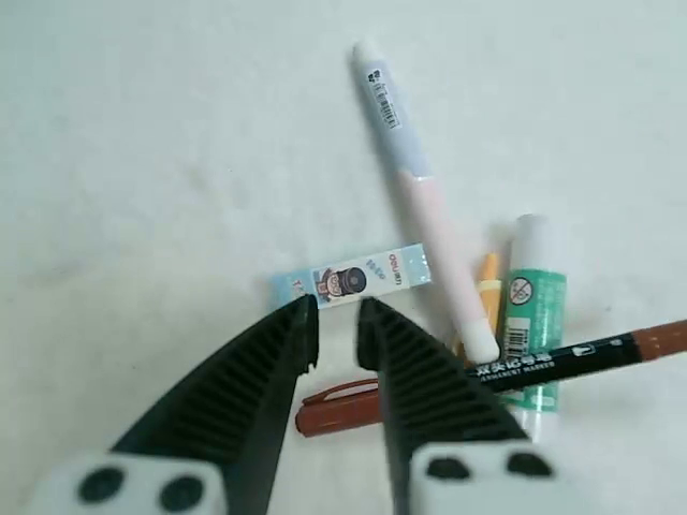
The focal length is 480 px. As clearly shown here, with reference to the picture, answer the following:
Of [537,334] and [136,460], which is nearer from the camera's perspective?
[136,460]

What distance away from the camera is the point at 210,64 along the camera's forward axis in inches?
8.76

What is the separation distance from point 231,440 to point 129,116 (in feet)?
0.603

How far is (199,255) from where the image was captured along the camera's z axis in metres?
0.205

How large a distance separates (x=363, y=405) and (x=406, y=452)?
0.316 feet

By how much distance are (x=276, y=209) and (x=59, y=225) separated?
0.095 metres

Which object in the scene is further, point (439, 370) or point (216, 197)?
point (216, 197)

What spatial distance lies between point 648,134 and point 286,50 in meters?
0.160

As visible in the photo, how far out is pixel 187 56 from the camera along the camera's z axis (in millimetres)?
224

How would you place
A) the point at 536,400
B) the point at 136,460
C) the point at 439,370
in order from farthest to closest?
the point at 536,400, the point at 439,370, the point at 136,460

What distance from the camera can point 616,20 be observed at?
0.212 m

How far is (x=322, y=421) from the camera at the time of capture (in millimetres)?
179

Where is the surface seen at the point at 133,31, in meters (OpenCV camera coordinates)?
(-0.105, -0.106, 0.228)

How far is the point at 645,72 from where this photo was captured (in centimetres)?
20.5

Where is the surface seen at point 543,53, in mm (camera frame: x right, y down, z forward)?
(81, -89, 212)

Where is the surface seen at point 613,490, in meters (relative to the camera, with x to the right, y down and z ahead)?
(0.092, 0.084, 0.174)

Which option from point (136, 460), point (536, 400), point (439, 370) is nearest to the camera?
point (136, 460)

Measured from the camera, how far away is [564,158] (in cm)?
20.0

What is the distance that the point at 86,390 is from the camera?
0.196m

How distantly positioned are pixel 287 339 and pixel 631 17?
0.683 ft

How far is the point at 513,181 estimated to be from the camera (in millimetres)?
200

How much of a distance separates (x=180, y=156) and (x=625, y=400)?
0.205 meters
